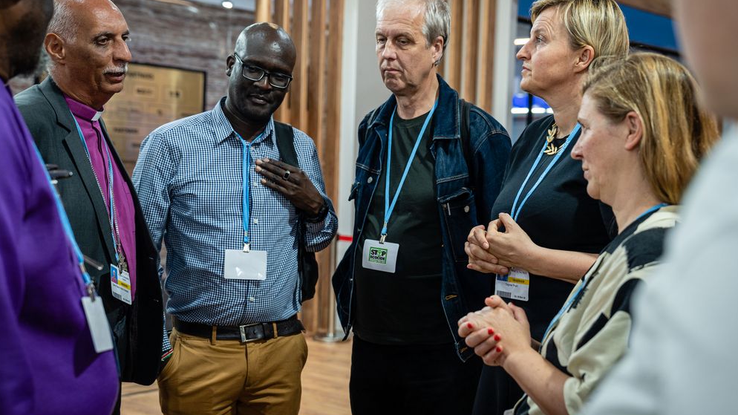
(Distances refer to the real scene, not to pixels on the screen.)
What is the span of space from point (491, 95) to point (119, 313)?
4613mm

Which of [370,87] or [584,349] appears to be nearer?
[584,349]

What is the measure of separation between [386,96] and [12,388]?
5.46 meters

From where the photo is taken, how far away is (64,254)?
48.3 inches

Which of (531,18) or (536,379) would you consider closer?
(536,379)

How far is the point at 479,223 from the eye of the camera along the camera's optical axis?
8.85 ft

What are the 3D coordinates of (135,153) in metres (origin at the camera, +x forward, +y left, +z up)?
(10.39, 3.37, 0.78)

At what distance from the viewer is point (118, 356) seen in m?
2.10

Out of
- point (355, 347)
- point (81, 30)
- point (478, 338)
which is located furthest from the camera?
point (355, 347)

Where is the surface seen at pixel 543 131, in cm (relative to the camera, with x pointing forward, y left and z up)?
(241, -58, 25)

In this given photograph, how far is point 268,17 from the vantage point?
5.68 meters

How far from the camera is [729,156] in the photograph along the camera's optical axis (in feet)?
1.70

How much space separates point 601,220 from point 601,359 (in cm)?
91

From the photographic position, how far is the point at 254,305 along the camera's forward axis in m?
2.62

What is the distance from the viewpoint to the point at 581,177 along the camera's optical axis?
6.88 feet

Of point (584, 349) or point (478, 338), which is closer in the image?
point (584, 349)

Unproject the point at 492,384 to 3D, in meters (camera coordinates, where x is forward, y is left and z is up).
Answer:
(2.20, -0.37, -0.53)

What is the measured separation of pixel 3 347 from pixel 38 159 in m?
0.31

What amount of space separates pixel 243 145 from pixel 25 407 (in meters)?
1.70

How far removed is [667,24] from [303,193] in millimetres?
8689

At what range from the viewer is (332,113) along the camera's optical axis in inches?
247

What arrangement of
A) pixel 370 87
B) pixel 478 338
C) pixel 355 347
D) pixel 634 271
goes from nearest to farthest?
pixel 634 271
pixel 478 338
pixel 355 347
pixel 370 87

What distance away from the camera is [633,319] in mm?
1242
